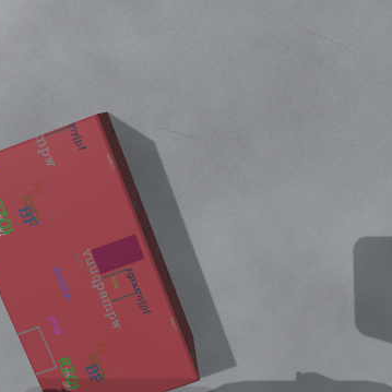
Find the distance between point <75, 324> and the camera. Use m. 0.167 meters
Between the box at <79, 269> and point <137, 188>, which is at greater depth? point <137, 188>
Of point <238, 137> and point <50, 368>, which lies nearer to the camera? point <50, 368>
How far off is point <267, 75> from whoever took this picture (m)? 0.194 meters
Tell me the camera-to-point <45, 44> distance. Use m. 0.187 meters
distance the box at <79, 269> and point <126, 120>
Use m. 0.056 meters
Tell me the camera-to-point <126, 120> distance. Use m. 0.193 meters
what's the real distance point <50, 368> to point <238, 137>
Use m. 0.098 meters
